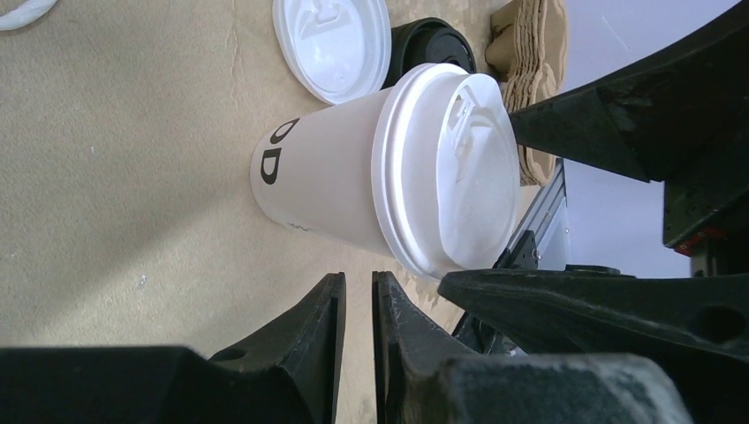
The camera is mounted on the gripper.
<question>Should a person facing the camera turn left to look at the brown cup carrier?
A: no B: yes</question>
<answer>B</answer>
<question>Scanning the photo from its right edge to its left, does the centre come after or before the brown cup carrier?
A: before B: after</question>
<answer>B</answer>
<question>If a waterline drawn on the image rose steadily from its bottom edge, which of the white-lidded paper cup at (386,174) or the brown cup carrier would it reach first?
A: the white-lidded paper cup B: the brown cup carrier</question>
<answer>A</answer>
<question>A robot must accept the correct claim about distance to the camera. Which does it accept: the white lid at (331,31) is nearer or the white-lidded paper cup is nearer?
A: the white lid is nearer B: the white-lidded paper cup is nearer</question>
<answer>B</answer>
